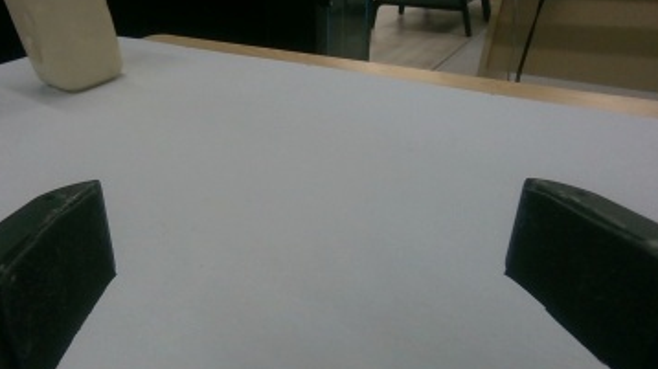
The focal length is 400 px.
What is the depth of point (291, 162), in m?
0.294
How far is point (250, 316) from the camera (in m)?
0.183
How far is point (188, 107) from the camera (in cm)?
38.9
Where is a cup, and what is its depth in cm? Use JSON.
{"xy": [63, 32], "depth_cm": 40.4}
